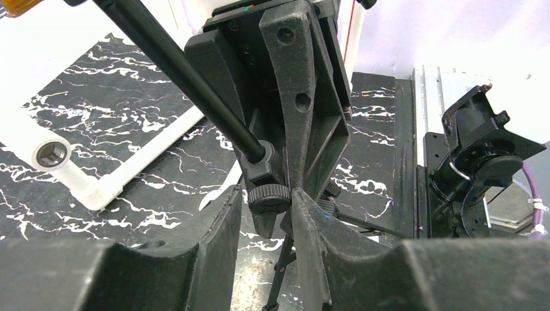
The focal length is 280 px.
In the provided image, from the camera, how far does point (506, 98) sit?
265mm

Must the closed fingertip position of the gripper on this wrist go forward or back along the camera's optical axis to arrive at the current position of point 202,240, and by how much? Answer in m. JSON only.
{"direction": "back", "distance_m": 0.073}

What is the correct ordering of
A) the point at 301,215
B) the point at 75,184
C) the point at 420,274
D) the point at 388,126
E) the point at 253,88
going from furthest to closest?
the point at 388,126 > the point at 75,184 > the point at 253,88 > the point at 301,215 > the point at 420,274

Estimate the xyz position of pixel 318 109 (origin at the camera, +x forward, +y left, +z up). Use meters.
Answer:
(0.170, -0.030, 0.030)

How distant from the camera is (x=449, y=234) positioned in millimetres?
348

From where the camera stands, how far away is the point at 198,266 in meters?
0.051

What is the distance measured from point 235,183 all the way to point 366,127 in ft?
0.788

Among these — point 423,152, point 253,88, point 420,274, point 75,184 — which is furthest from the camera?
point 423,152

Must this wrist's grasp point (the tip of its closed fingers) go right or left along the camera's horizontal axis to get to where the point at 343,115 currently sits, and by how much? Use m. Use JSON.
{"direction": "right", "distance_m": 0.048}

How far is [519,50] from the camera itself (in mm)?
493

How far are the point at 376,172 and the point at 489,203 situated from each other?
0.153 metres

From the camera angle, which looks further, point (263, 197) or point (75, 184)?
point (75, 184)

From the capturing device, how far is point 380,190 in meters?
0.400

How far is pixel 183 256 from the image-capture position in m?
0.043

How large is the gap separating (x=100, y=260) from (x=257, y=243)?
13.46 inches

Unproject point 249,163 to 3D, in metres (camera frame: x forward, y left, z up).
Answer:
(0.136, 0.010, -0.003)

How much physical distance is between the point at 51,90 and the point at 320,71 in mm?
651

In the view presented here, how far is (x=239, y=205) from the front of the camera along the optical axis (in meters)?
0.121

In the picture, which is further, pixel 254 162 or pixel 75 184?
pixel 75 184

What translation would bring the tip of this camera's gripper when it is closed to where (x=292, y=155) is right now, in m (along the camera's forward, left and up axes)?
(0.002, -0.015, 0.019)

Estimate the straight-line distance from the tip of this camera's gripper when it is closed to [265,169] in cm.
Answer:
2.3

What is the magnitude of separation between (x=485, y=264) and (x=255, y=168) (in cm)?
10.6

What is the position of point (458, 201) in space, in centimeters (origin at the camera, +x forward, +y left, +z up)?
(36.8, -25.0, -5.8)

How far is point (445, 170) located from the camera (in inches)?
14.31

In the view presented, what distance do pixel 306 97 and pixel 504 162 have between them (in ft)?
0.838

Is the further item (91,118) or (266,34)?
(91,118)

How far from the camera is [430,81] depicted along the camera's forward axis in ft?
1.787
